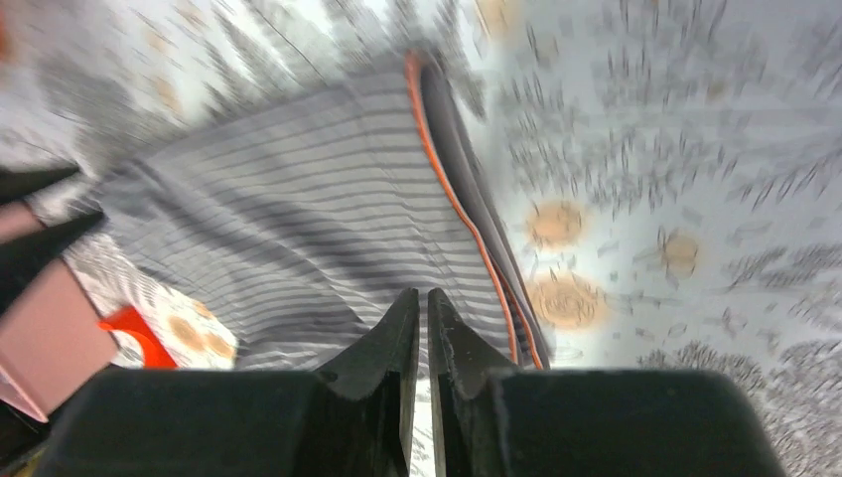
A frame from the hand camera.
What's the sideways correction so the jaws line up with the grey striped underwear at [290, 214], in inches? Left 2.8 in.
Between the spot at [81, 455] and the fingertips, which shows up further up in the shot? The fingertips.
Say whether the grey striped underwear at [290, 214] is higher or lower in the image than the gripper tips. Higher.
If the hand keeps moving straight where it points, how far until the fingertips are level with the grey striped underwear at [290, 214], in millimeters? ~74 mm.
